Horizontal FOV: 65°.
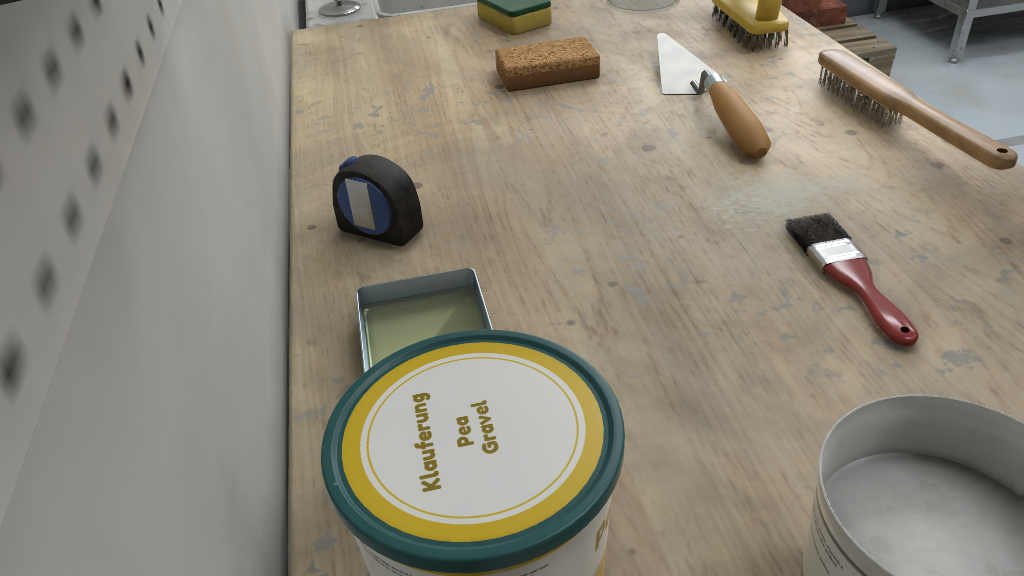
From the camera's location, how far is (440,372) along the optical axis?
0.400 m

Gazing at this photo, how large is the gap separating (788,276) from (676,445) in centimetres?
19.6

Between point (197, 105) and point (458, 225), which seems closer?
point (197, 105)

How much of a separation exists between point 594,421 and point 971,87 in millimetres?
3019

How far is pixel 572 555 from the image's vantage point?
34.7 cm

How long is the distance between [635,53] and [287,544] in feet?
2.377

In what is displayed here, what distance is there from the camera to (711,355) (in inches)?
21.80

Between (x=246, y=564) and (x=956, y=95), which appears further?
(x=956, y=95)

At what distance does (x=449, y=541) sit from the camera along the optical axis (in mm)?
323

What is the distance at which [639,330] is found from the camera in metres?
0.579

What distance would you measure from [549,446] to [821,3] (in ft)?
10.090

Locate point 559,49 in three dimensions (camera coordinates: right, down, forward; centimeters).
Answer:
(5.5, -27.4, 92.7)

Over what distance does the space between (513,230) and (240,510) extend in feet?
1.223

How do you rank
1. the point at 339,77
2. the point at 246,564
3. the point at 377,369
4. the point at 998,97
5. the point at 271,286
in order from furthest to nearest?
the point at 998,97 > the point at 339,77 > the point at 271,286 > the point at 377,369 > the point at 246,564

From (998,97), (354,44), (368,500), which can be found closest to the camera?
(368,500)

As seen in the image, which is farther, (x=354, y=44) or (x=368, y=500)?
(x=354, y=44)

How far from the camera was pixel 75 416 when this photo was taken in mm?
220

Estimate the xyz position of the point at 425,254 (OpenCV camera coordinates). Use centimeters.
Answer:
(-7.2, -2.8, 67.2)

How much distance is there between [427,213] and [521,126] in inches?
7.13

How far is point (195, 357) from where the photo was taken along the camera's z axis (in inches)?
13.71

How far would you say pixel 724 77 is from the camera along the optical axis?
2.975 ft

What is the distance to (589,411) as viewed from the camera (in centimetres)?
37.3

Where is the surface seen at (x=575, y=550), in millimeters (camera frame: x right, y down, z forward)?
(27, 113, 347)
